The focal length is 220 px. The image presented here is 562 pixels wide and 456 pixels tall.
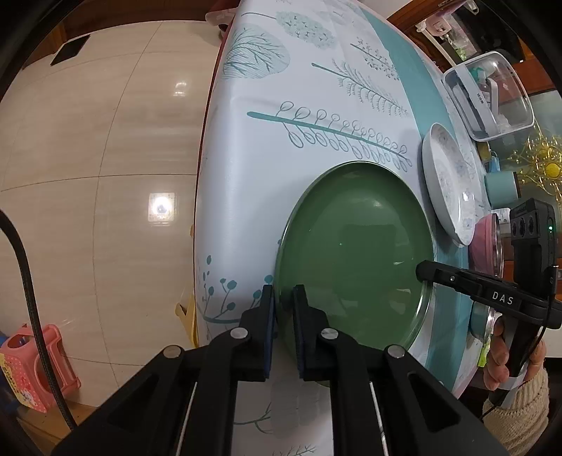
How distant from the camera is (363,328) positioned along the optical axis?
0.147m

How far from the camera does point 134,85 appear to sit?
0.682 metres

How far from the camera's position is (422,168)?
21.9 centimetres

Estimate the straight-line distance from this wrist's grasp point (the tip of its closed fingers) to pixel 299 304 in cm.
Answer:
3.4

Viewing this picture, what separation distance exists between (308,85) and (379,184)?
0.106m

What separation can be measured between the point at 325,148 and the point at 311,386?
0.185 metres

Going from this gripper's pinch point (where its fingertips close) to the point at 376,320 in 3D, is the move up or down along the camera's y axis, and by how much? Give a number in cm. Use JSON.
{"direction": "down", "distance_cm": 3.0}

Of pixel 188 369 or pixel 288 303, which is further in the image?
pixel 288 303

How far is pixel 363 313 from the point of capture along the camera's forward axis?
145 mm

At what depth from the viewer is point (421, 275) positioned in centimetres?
16.8

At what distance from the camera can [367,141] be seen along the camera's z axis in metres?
0.176

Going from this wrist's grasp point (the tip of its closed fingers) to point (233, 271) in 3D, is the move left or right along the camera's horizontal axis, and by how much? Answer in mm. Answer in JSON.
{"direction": "left", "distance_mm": 26}

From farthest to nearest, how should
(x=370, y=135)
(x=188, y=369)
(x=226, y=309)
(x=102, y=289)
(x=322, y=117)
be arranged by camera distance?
(x=102, y=289) > (x=370, y=135) > (x=322, y=117) > (x=226, y=309) > (x=188, y=369)

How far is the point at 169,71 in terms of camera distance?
0.756 metres

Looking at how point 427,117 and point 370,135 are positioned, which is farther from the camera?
point 427,117

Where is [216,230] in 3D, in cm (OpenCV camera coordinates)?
(-3.7, -0.4, 12.1)

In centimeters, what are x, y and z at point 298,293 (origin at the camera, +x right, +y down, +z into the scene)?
(0.9, 2.9, 10.7)

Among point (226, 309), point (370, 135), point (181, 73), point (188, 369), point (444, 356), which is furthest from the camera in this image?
point (181, 73)

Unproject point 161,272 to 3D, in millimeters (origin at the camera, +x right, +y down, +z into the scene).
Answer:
(-461, 133, 741)

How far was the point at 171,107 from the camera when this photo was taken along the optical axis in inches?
30.31

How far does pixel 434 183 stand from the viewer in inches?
7.58

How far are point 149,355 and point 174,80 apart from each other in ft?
4.215

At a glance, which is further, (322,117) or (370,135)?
(370,135)

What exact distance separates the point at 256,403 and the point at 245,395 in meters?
0.012

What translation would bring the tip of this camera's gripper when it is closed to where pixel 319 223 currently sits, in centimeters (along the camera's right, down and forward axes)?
(2.5, -4.3, 0.3)

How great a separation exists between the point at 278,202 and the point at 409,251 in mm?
130

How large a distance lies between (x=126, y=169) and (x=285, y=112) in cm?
86.0
